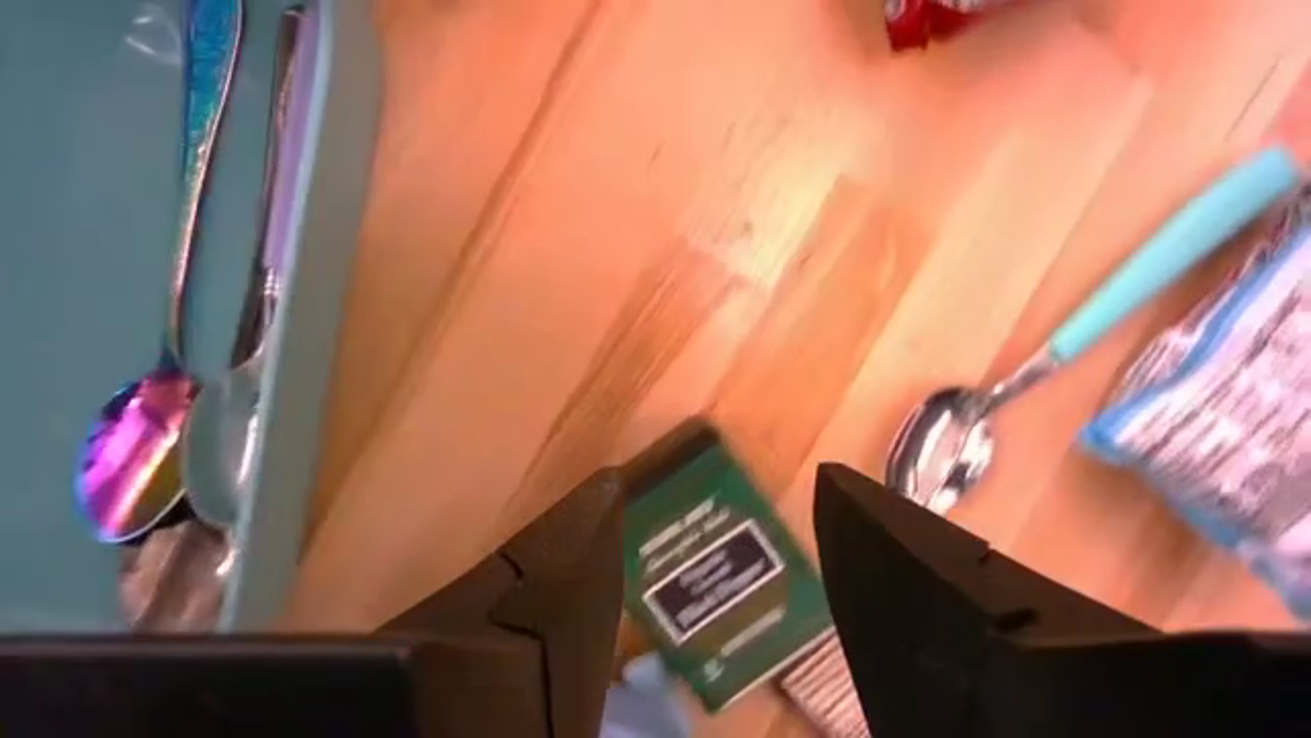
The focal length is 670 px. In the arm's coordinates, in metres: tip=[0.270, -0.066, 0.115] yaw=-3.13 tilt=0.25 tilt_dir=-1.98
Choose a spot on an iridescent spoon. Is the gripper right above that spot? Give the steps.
Iridescent spoon: pixel (130, 480)
Going straight down, the gripper lands at: (653, 386)
Gap right in the picture ≈ -0.168 m
Gap up in the picture ≈ -0.024 m
Picture right, in the arm's axes = (cos(yaw), sin(yaw)) = (cos(-3.13), sin(-3.13)) = (-1.000, -0.012)
Picture up, in the arm's axes = (-sin(yaw), cos(yaw)) = (0.012, -1.000)
Move = gap right · picture right + gap up · picture up = -0.168 · (-1.000, -0.012) + (-0.024) · (0.012, -1.000) = (0.168, 0.026) m
New position = tip + move = (0.270, -0.066) + (0.168, 0.026) = (0.438, -0.040) m
Distance to move = √(0.168² + 0.026²) = 0.170 m
Lined up (within 0.02 m)? 0.170 ≥ 0.02, so no
